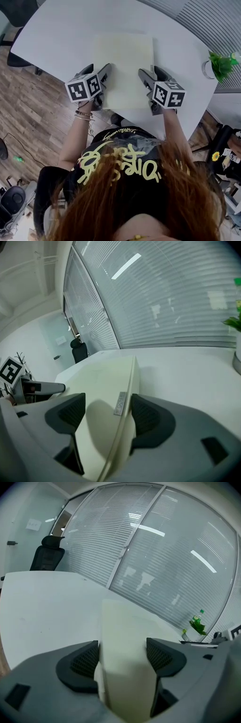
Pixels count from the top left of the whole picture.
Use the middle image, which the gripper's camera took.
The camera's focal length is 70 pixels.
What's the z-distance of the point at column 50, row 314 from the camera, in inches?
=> Approximately 51.3in
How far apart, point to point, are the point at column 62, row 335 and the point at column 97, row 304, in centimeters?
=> Approximately 179.5cm
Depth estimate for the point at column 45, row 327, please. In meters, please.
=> Approximately 1.284m
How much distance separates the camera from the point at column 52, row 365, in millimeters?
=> Approximately 1508mm
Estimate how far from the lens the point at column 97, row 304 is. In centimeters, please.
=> Approximately 55.5cm
